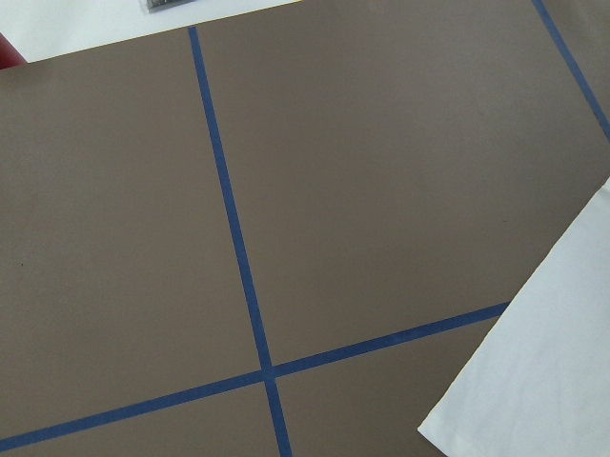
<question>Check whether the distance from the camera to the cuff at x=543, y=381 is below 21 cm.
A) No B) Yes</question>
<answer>A</answer>
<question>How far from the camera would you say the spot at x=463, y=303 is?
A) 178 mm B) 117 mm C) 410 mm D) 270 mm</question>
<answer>C</answer>
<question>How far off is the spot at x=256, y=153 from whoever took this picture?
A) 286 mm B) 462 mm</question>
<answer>B</answer>
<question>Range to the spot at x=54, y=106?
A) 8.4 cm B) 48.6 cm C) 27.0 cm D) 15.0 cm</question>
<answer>B</answer>
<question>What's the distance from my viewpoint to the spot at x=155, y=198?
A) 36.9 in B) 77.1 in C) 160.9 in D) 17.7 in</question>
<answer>D</answer>
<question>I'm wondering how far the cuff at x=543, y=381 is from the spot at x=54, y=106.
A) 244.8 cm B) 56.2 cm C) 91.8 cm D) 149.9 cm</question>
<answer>B</answer>
